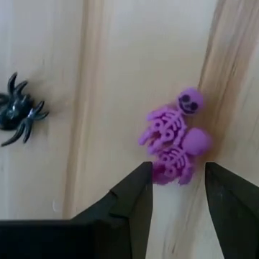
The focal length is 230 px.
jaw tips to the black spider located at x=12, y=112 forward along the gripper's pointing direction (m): 0.006
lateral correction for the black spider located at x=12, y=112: left
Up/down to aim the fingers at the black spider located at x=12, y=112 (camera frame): up
